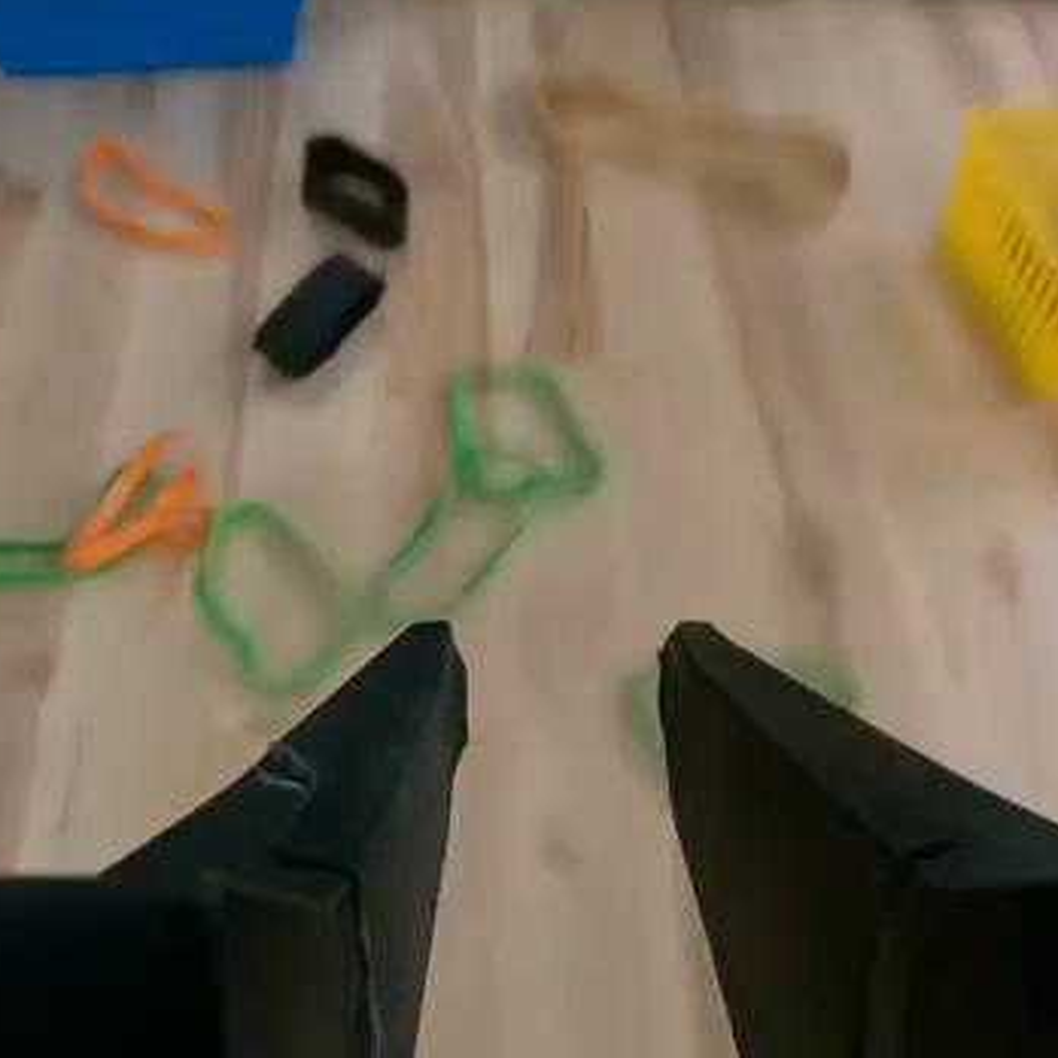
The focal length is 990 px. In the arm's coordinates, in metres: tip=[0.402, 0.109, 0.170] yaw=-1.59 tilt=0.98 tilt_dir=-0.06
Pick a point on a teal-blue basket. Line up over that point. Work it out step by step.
Teal-blue basket: pixel (71, 19)
Going straight down, the gripper lands at: (482, 970)
Offset right in the image ≈ -0.175 m
Offset up in the image ≈ 0.351 m
Image right, in the arm's axes = (cos(yaw), sin(yaw)) = (cos(-1.59), sin(-1.59)) = (-0.019, -1.000)
Image up, in the arm's axes = (-sin(yaw), cos(yaw)) = (1.000, -0.019)
Move = offset right * image right + offset up * image up = -0.175 * (-0.019, -1.000) + 0.351 * (1.000, -0.019) = (0.354, 0.168) m
Goal = tip + move = (0.402, 0.109) + (0.354, 0.168) = (0.756, 0.277) m
Distance to move = sqrt(0.354^2 + 0.168^2) = 0.392 m
Already lined up (within 0.02 m)? 0.392 >= 0.02, so no
